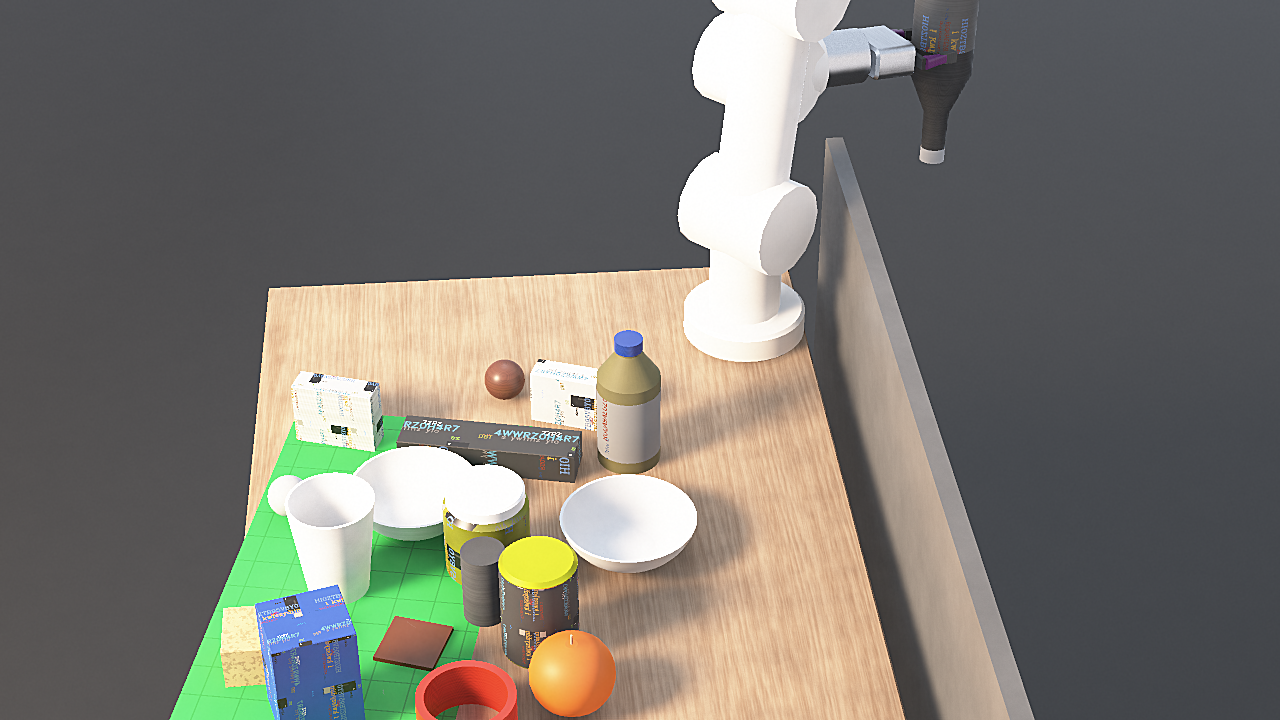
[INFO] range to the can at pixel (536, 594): 6 feet
